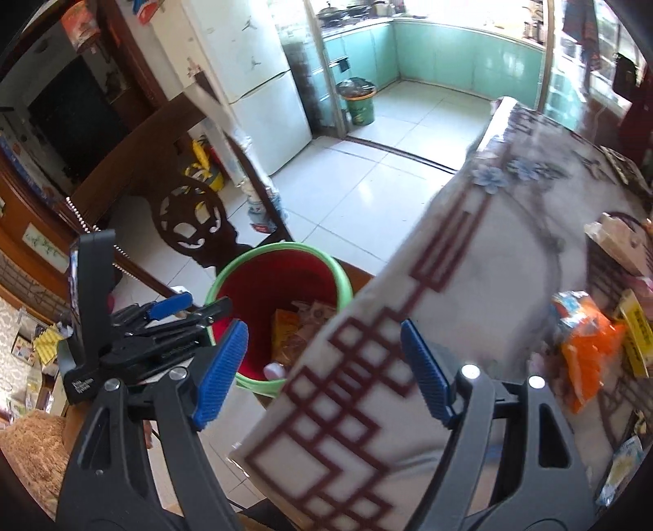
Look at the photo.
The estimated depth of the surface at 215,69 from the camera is 954 mm.
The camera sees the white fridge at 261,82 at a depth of 1190 mm.
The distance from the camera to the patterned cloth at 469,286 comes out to 235 mm.
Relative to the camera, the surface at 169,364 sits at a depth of 132 mm.
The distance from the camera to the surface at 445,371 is 75 mm.
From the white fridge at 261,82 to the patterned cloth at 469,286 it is 1518 mm.
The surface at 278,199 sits 677 mm from the camera.
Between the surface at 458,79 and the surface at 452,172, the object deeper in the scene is the surface at 458,79.
